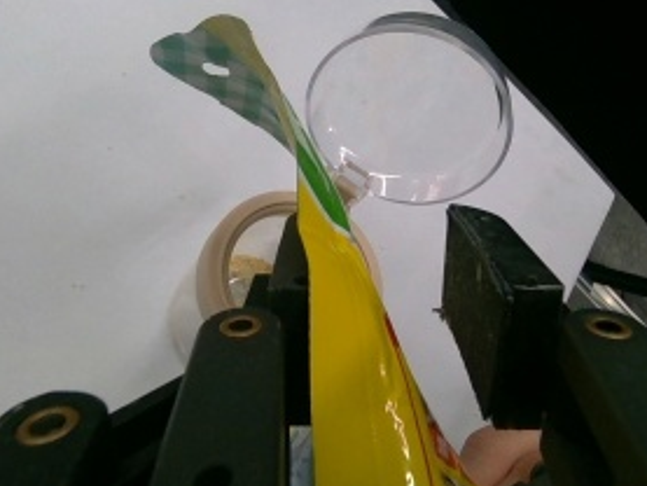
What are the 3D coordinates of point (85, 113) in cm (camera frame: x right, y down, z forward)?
(-13.7, -7.5, 29.5)

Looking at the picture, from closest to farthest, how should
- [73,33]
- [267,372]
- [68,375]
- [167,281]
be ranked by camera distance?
[267,372] → [68,375] → [167,281] → [73,33]

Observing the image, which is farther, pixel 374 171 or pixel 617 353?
pixel 374 171

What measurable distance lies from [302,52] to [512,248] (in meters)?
0.327

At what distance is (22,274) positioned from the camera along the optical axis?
255 millimetres

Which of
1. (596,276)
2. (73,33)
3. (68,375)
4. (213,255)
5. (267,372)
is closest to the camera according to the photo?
(267,372)

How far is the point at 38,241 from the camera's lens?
0.263 metres

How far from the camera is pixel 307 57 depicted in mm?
377

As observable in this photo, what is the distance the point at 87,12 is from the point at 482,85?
261mm

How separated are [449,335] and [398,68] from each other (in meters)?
0.217

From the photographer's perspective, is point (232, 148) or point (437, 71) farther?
point (232, 148)

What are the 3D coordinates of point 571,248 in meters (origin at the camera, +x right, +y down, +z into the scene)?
(0.211, 0.005, 0.423)

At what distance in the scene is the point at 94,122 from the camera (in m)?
0.295

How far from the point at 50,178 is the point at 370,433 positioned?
26.6 centimetres

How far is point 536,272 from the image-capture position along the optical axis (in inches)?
3.10

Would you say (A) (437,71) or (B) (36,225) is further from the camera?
(B) (36,225)

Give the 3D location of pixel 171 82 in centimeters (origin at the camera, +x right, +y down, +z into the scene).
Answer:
(-9.6, -10.2, 32.4)

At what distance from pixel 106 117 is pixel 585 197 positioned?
398 mm

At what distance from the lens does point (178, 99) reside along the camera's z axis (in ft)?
1.058

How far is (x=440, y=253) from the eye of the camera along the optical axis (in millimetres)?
367

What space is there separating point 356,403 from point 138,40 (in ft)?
1.052

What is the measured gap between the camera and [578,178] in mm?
458

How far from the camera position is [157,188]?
297 millimetres
